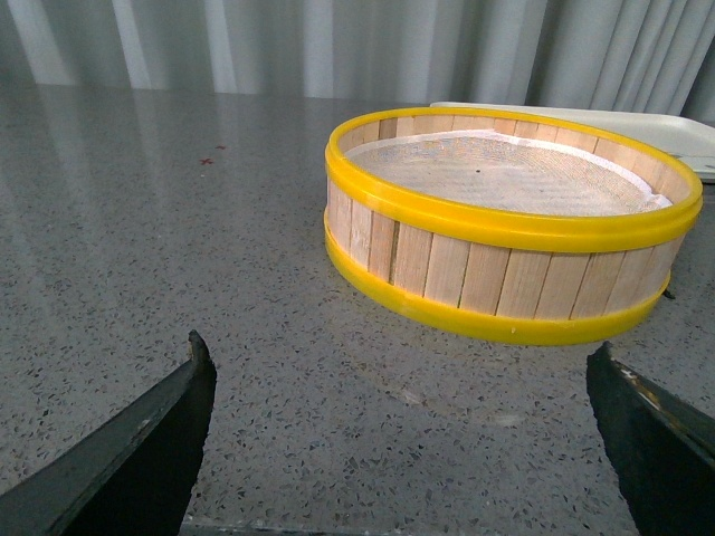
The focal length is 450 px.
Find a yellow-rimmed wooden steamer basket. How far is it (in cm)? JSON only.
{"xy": [495, 274], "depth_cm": 20.0}
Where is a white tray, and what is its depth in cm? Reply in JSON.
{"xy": [686, 139], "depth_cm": 61.3}
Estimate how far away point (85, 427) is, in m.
0.17
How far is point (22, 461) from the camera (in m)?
0.15
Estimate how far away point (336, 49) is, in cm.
69.1
